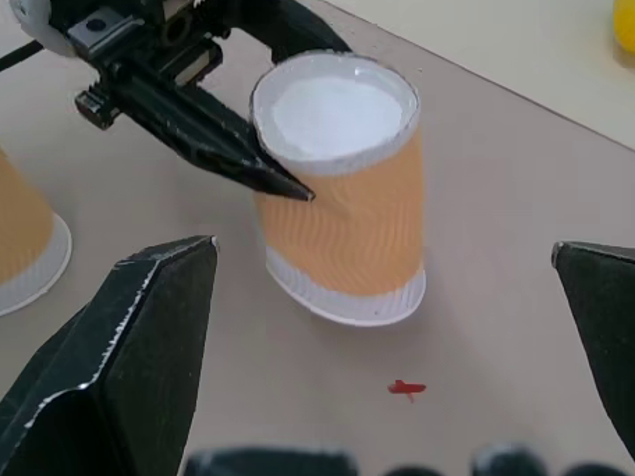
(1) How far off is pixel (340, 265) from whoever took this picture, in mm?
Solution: approx. 214 mm
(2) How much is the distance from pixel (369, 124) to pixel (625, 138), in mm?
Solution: approx. 263 mm
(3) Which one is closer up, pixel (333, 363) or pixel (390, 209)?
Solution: pixel (390, 209)
